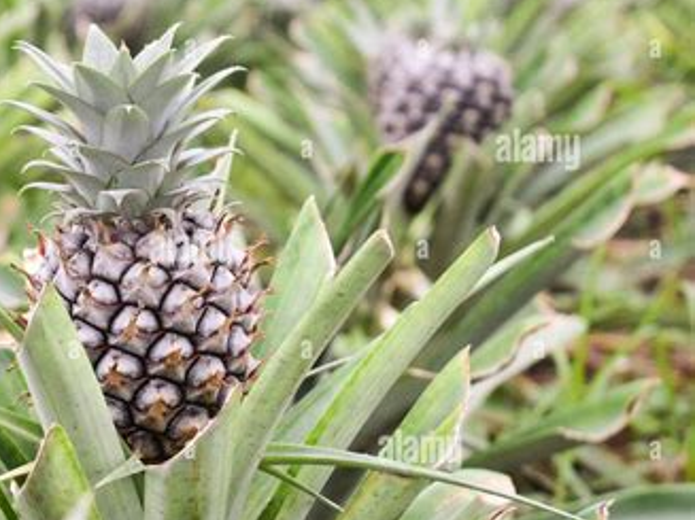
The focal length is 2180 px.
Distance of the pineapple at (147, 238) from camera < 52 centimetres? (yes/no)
no

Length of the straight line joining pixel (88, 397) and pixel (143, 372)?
5.1 centimetres

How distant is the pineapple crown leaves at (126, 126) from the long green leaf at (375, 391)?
20.4 centimetres

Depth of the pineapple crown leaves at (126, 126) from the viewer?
117.9 centimetres

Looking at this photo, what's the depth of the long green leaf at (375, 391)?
121.6 centimetres

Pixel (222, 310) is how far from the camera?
120.5 centimetres

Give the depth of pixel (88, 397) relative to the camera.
116.2 centimetres

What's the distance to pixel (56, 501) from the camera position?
116.2 centimetres

